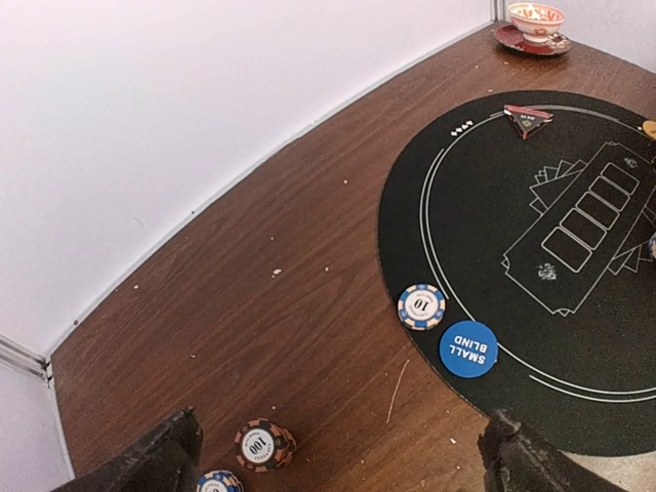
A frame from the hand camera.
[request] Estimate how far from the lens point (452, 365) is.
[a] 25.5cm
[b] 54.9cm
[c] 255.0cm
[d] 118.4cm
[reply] a
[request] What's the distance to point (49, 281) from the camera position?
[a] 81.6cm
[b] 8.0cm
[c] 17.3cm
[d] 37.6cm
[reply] d
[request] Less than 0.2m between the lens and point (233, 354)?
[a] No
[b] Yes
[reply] a
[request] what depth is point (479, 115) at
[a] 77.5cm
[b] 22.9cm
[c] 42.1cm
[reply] c
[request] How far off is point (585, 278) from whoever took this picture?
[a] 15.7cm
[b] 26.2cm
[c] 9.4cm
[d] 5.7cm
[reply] b
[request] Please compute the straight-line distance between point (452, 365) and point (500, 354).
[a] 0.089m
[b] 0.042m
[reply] b
